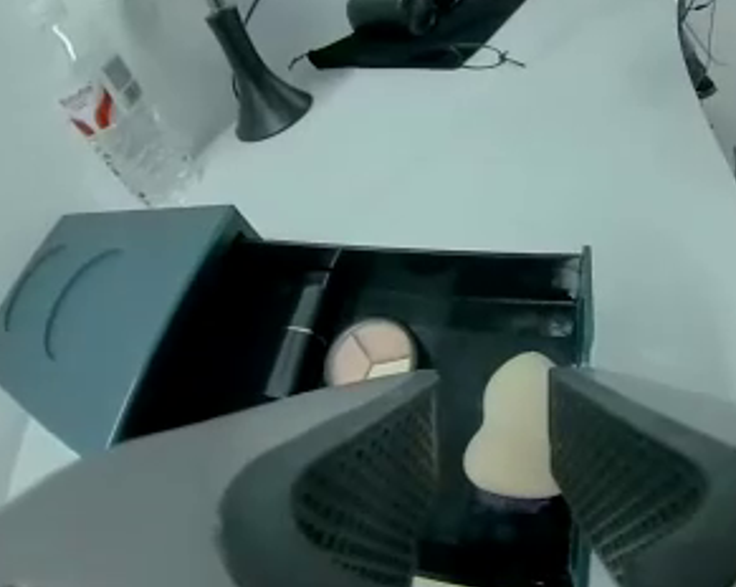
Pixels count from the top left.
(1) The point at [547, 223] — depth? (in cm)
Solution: 21.5 cm
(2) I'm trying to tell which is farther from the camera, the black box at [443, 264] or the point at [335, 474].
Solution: the black box at [443, 264]
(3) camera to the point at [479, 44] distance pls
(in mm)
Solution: 361 mm
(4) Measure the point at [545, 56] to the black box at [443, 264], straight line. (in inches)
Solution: 11.7 in
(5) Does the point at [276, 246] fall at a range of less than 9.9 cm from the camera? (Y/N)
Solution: N
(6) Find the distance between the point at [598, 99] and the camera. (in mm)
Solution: 251 mm
